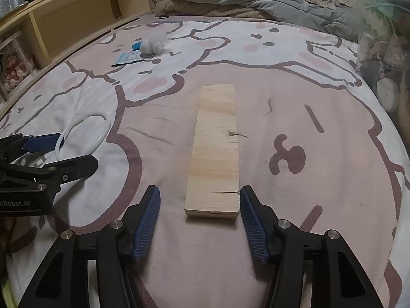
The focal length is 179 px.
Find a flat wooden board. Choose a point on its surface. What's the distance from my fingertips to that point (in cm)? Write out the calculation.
Where the fingertips would meet: at (202, 194), depth ≈ 12.9 cm
Flat wooden board: at (214, 149), depth ≈ 12.0 cm
Ahead = object depth - fingertip depth = 12.0 - 12.9 = -0.9 cm
Right of the fingertips ≈ 0.8 cm
Down from the fingertips ≈ -3.4 cm
Straight-line distance = sqrt(ahead^2 + right^2 + down^2) = sqrt((-0.9)^2 + 0.8^2 + (-3.4)^2) = 3.6 cm
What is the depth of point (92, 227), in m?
0.10
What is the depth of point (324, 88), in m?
0.18
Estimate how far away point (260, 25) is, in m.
0.35
